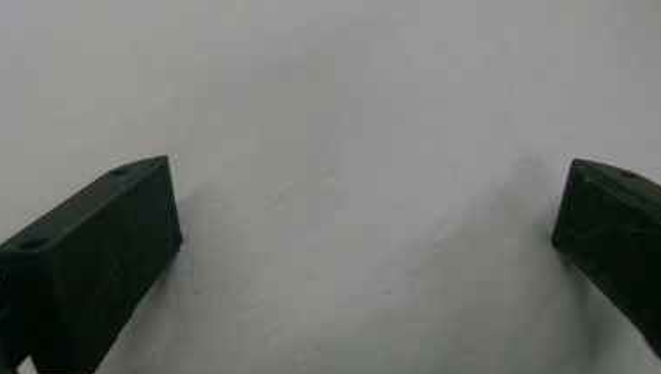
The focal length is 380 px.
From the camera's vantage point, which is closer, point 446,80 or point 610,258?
point 610,258

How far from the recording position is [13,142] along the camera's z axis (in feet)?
0.343

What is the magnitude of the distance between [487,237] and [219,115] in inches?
3.12

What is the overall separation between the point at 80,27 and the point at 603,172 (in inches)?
5.80

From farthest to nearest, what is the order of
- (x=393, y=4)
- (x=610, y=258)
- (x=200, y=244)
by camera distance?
(x=393, y=4) → (x=200, y=244) → (x=610, y=258)

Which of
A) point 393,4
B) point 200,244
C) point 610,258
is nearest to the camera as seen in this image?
point 610,258

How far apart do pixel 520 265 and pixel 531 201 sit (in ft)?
0.058

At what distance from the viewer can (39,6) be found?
0.401 feet

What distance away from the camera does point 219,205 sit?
9.8 centimetres

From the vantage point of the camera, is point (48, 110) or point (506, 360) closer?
point (506, 360)

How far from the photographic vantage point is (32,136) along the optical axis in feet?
0.345

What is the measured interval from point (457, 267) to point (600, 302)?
1.38 inches

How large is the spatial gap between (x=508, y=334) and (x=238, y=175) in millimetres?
76

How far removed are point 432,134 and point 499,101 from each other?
2.4 cm

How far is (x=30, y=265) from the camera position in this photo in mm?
52

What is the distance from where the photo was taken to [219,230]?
0.096 m

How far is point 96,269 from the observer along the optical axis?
60 mm

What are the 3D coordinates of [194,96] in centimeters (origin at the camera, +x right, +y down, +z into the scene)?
(-3.9, -2.6, 11.0)

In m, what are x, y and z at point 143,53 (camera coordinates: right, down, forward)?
(-0.057, -0.040, 0.116)

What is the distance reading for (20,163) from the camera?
102mm

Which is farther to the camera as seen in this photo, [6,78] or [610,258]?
[6,78]

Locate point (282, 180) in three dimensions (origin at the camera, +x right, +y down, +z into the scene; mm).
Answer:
(-12, -2, 101)

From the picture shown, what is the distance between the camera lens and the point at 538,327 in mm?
88
